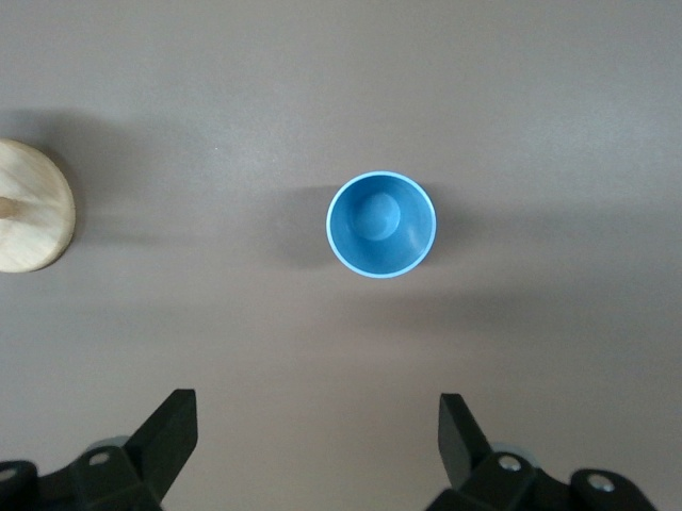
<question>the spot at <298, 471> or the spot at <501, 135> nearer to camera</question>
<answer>The spot at <501, 135>.</answer>
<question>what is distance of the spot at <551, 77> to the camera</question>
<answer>37.5 centimetres.</answer>
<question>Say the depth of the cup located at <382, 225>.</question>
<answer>40.4 centimetres.</answer>
